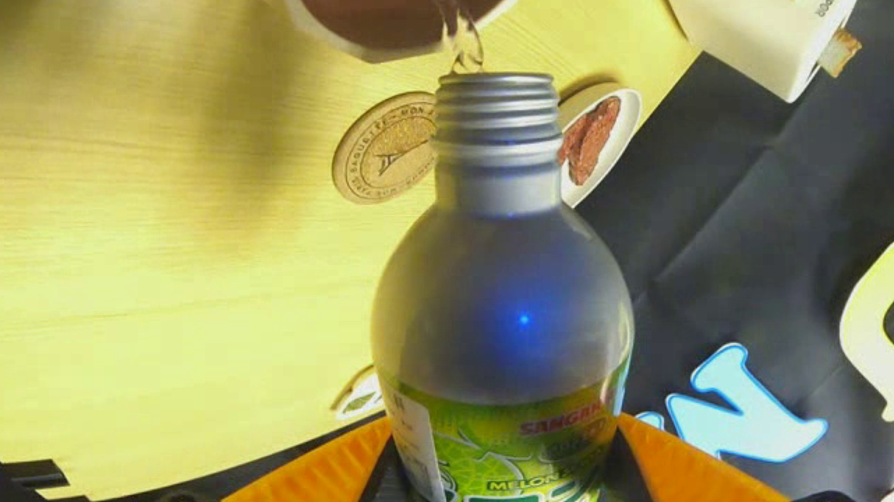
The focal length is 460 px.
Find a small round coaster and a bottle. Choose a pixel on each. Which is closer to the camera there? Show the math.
Small round coaster: pixel (380, 155), depth: about 27.6 cm
Bottle: pixel (504, 301), depth: about 8.4 cm
Compare the depths: 8.4 < 27.6
Closer to the camera: bottle
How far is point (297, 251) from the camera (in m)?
0.284
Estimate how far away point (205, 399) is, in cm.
30.0
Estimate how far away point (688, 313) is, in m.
0.641
